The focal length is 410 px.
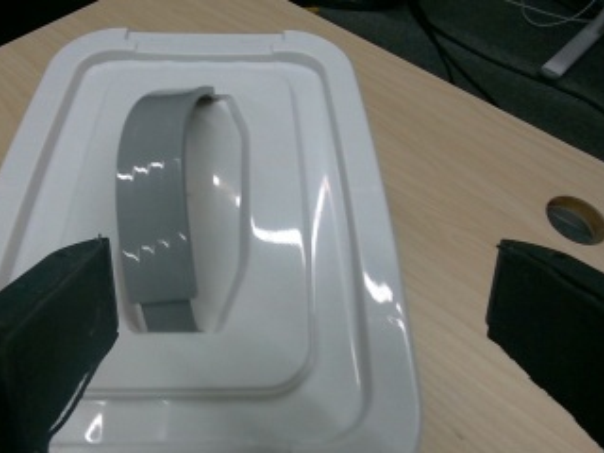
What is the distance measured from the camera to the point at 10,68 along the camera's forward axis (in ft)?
1.282

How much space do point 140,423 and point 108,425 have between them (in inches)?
0.43

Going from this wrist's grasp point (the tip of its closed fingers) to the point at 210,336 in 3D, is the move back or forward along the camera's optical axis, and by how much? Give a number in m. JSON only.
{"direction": "forward", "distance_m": 0.035}

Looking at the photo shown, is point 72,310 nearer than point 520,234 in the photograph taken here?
Yes

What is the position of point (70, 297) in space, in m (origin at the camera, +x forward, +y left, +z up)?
(0.067, 0.040, -0.012)

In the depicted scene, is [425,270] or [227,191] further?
[425,270]

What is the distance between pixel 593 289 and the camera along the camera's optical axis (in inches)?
2.83

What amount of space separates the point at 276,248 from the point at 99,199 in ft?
0.271

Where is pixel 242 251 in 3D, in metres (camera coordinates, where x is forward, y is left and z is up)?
(0.166, 0.025, -0.010)

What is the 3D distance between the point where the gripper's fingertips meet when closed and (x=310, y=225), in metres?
0.068

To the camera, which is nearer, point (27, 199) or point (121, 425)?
point (121, 425)

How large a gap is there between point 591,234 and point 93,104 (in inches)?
15.42

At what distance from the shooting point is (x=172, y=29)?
45.6 cm

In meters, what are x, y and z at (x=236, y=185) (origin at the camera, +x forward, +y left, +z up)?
(0.181, 0.029, 0.018)

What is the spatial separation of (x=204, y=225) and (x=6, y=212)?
85 millimetres

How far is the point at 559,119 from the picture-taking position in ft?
4.708

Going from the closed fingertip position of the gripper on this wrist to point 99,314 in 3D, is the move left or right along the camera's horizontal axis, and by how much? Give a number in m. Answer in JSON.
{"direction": "left", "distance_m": 0.038}

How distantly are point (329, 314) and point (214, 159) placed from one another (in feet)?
0.284

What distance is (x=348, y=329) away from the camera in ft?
0.515

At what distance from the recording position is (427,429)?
26.0 centimetres

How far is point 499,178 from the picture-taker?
38.1 centimetres

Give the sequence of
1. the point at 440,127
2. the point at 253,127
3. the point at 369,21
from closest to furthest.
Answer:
1. the point at 253,127
2. the point at 440,127
3. the point at 369,21

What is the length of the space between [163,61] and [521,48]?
1.774 metres

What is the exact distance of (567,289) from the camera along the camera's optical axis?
7.5cm

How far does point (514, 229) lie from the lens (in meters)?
0.351

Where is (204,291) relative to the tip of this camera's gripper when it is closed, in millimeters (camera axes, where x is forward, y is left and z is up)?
(41, 36, -16)

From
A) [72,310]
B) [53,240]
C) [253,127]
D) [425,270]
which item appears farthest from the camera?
[425,270]
